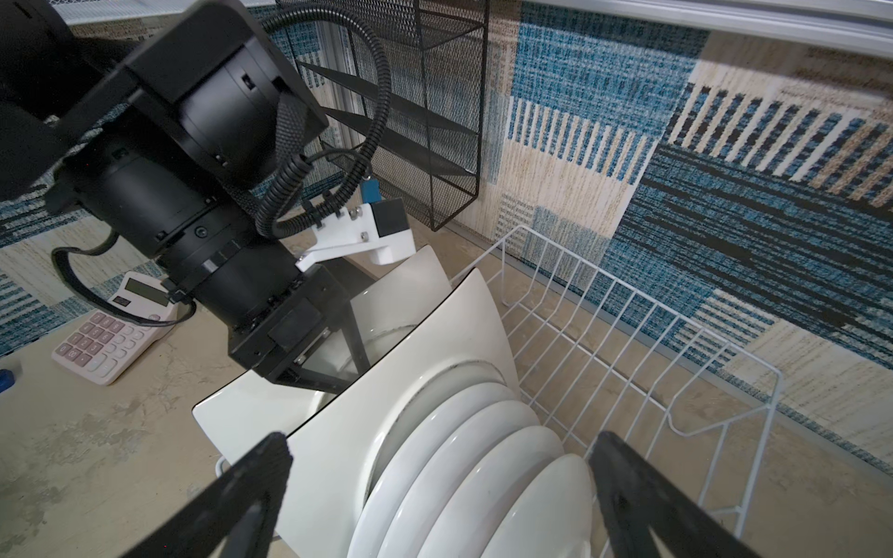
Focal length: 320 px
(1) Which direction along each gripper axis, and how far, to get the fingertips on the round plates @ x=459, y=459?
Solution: right: 1.4 centimetres, then down: 11.2 centimetres, then forward: 7.6 centimetres
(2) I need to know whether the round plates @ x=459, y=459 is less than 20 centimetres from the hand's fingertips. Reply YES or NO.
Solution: YES
